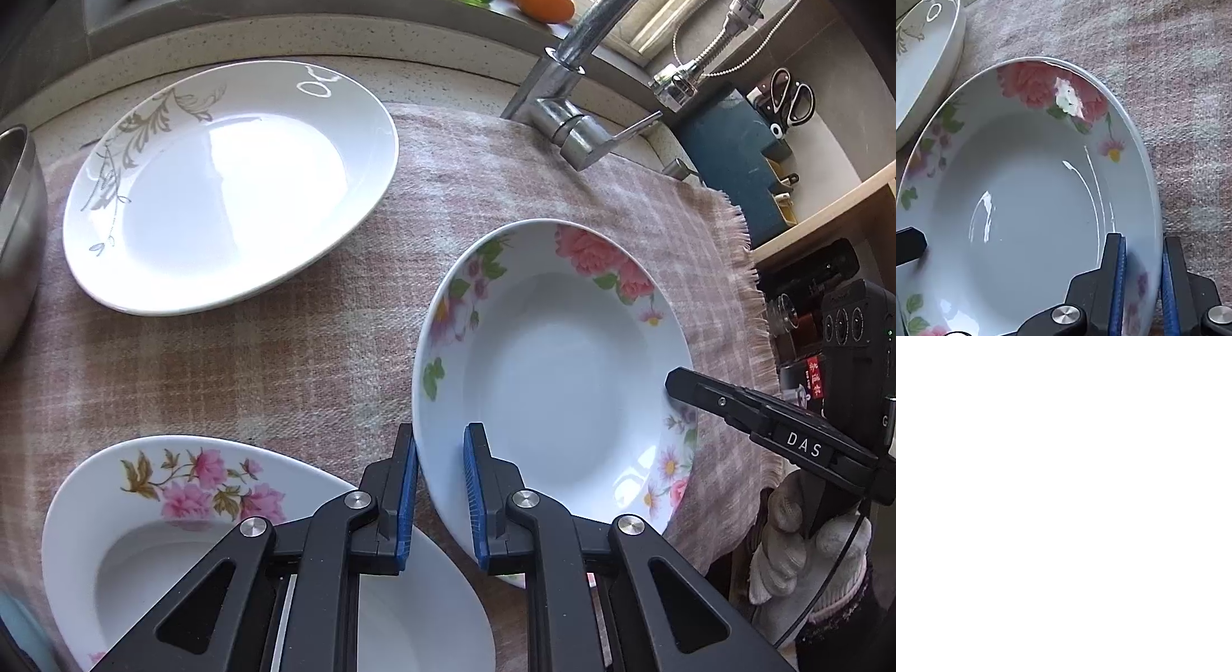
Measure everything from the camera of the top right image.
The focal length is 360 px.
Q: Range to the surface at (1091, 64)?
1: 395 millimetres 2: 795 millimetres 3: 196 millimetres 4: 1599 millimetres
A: 3
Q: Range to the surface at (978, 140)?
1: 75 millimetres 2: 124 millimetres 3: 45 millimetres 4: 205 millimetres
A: 4
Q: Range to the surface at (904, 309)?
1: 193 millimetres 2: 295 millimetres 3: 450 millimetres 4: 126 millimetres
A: 1
